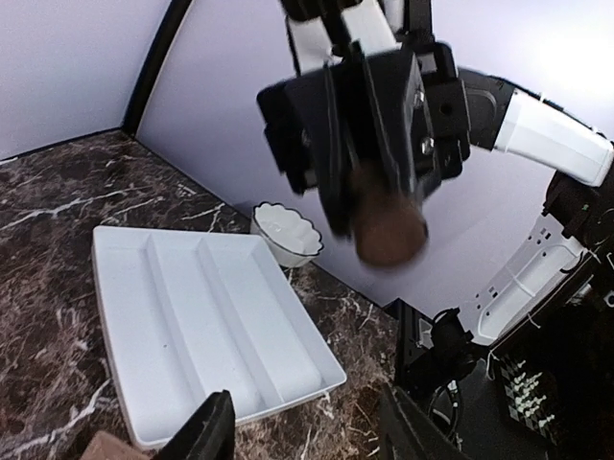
Operator: Give me the range from the camera to the spot at (271,112). Use cm. Leave out the unit.
Robot: 15
Operator: Tell me the distance from the camera to the spot at (410,442). Use cm. Leave out the unit.
Robot: 6
Operator: From the camera's viewpoint, is the spot at (413,210) closer in than the spot at (257,41)? Yes or no?
Robot: yes
Operator: What distance separates the spot at (86,324) from the camera? Use cm. Leave out the unit.
Robot: 29
Operator: What's the camera depth reading for the spot at (224,57)? Use cm. Leave out the unit.
Robot: 58
Operator: What's the depth to the spot at (400,305)? Use cm. Leave out the unit.
Robot: 67
